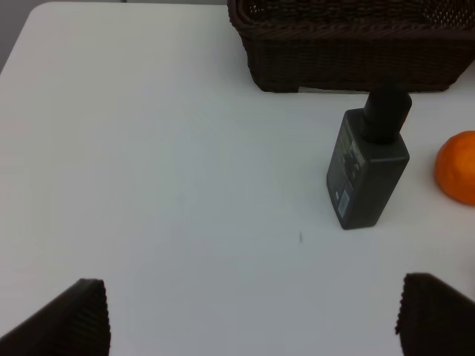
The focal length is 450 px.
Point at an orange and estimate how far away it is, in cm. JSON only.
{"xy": [459, 166], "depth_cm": 43.5}
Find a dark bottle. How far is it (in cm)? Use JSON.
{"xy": [367, 173], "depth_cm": 36.4}
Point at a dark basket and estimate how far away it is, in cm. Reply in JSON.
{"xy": [349, 51], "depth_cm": 48.2}
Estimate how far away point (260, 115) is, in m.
0.536
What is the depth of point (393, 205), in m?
0.456
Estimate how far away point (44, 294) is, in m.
0.387
